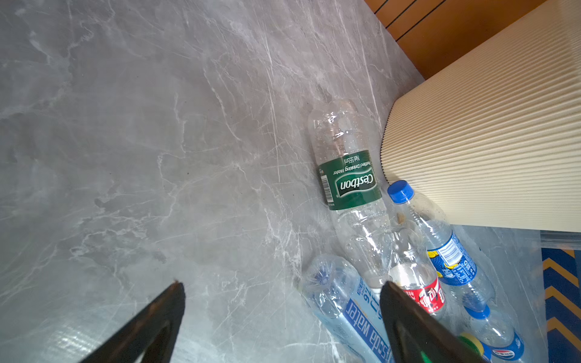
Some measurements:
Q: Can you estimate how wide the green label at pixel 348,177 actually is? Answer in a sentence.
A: The green label at pixel 348,177 measures 5.9 cm across.
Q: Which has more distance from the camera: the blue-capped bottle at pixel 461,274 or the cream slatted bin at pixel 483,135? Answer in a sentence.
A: Out of the cream slatted bin at pixel 483,135 and the blue-capped bottle at pixel 461,274, the one further from the camera is the blue-capped bottle.
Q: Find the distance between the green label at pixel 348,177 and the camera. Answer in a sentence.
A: Looking through the camera, the green label at pixel 348,177 is about 22.9 cm away.
